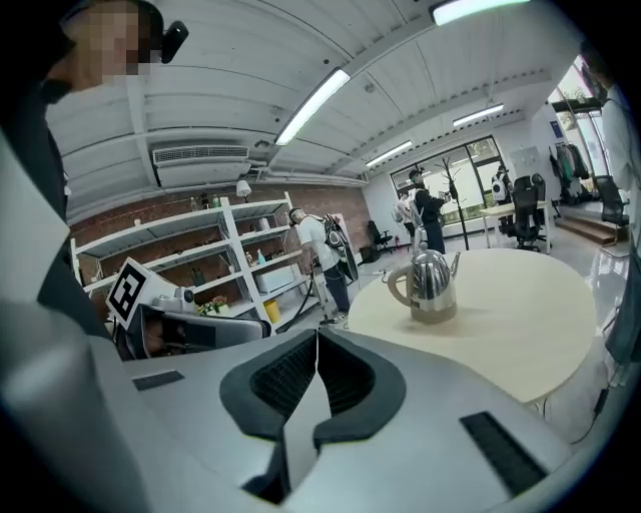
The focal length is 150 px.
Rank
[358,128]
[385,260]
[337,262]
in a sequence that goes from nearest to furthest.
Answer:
[337,262] < [358,128] < [385,260]

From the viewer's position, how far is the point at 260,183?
2.726 m

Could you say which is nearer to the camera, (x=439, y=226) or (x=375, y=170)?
(x=439, y=226)

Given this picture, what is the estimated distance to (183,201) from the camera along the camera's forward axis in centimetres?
185.9

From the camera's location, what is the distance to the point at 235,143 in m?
1.845

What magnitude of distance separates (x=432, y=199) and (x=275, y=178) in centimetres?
276.6

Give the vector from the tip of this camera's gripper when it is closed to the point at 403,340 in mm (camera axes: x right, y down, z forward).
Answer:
(249, 193, 265)

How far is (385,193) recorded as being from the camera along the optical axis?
4793 millimetres

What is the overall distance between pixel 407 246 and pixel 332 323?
401.3 centimetres

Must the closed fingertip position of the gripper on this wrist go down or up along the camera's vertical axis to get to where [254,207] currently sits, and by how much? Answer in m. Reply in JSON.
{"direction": "up", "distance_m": 0.762}

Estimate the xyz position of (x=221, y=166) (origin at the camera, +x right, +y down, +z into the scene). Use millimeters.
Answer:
(-1430, -1298, 1804)

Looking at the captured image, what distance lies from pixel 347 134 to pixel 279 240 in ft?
8.288

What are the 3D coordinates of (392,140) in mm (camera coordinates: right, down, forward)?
(1837, -2903, 3074)

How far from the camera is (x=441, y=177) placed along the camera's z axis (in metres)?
3.627

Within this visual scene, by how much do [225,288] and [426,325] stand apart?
2526 millimetres

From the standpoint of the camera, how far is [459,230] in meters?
3.519

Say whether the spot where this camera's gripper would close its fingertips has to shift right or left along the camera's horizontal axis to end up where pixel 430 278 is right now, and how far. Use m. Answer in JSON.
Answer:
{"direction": "right", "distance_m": 0.336}

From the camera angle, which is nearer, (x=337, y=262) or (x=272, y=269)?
(x=337, y=262)

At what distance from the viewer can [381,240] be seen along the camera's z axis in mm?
4830

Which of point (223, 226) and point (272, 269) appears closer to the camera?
point (223, 226)

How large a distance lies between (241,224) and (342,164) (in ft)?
9.632

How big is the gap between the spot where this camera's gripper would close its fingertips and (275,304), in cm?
216.2

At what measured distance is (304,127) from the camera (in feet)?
6.727

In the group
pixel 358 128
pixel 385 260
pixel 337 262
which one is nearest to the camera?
pixel 337 262

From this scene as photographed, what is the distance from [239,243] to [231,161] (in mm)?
1309

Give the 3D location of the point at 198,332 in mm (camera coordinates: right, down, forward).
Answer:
(-142, 91, 139)

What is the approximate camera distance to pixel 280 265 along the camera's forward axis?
107.50 inches
